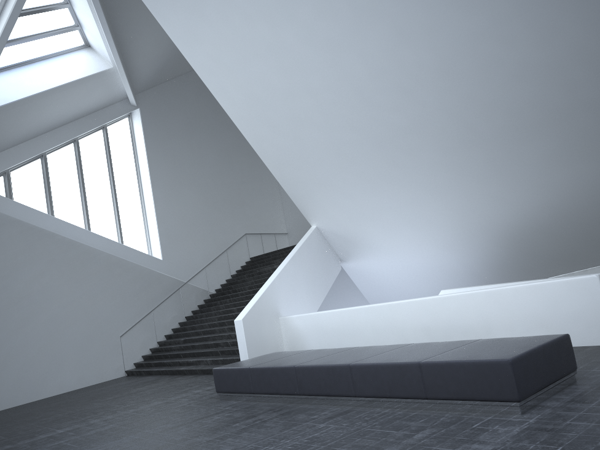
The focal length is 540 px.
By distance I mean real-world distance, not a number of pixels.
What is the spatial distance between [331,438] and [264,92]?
898 cm

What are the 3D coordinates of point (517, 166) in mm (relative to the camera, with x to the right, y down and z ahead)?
(4344, -1166, 10931)

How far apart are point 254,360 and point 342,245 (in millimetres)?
9102

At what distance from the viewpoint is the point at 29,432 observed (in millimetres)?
9878

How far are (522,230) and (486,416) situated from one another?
792 cm

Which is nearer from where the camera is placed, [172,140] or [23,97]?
[23,97]

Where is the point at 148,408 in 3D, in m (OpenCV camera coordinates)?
(-2.83, 3.44, 10.17)

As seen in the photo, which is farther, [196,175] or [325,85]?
[196,175]

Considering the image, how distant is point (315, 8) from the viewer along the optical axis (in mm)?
9913

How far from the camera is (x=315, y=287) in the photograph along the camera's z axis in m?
16.9

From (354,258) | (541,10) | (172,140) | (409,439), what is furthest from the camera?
(172,140)

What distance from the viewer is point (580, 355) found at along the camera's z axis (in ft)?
26.3

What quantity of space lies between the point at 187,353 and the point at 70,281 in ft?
14.2

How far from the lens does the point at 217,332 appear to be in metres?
16.7

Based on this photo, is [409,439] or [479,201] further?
[479,201]

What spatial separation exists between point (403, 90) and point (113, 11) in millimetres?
9111

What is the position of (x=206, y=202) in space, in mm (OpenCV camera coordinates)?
(-3912, -920, 22646)

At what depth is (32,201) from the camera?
1680 centimetres

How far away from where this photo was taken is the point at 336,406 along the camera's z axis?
7468mm

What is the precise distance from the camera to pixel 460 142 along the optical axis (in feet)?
36.5

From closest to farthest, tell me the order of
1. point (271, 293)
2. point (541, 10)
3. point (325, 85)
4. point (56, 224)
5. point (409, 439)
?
point (409, 439) < point (541, 10) < point (325, 85) < point (271, 293) < point (56, 224)

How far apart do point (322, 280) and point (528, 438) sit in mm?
12785

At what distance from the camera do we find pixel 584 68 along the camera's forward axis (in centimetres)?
833
